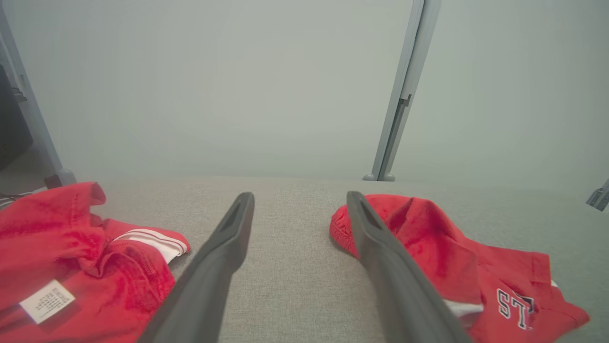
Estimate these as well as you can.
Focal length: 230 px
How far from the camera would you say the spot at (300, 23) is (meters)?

Somewhere near 0.568 m.

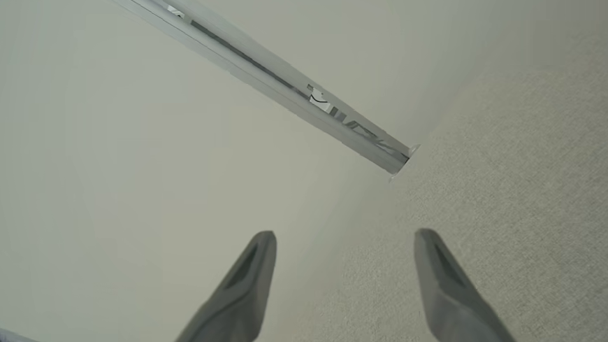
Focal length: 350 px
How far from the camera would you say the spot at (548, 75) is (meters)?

Somewhere near 0.288 m.

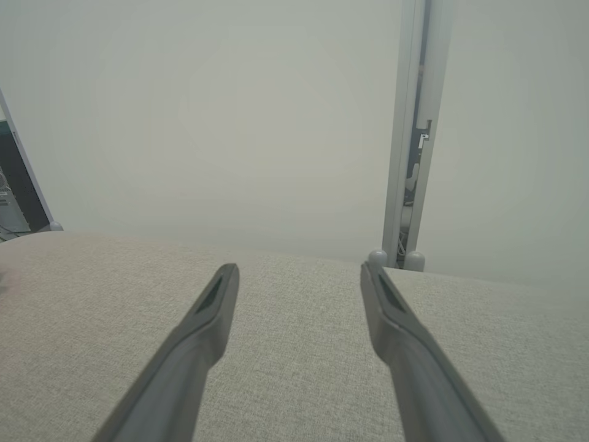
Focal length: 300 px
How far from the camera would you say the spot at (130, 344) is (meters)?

Somewhere near 0.245 m.

